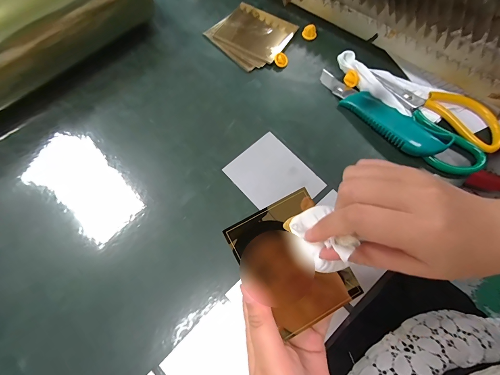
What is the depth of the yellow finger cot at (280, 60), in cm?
38.4
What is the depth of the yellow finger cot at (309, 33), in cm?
39.9
